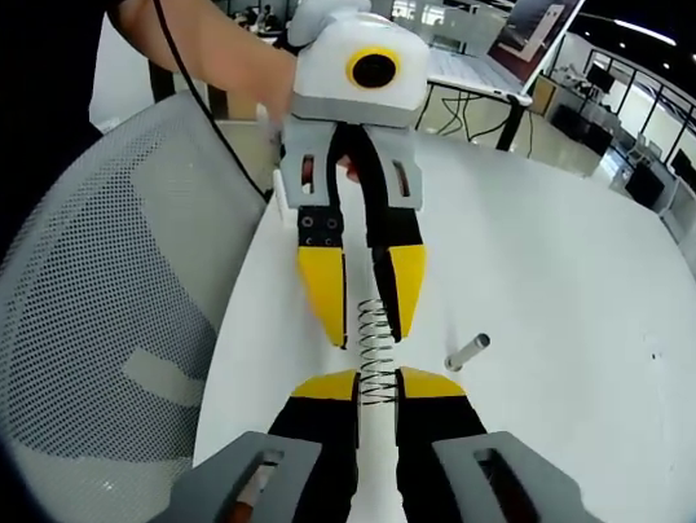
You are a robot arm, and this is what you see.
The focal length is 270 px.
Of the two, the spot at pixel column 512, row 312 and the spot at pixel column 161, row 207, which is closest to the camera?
spot at pixel column 161, row 207
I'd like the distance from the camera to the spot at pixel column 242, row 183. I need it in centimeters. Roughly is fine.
30
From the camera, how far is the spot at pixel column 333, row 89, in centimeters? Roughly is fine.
13
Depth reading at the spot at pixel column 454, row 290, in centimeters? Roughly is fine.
27
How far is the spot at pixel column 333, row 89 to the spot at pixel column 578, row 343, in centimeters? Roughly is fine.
35
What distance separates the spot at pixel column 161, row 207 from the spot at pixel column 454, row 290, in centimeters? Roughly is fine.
29
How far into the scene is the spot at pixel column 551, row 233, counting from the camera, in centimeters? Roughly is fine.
34
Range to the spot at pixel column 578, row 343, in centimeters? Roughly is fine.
23
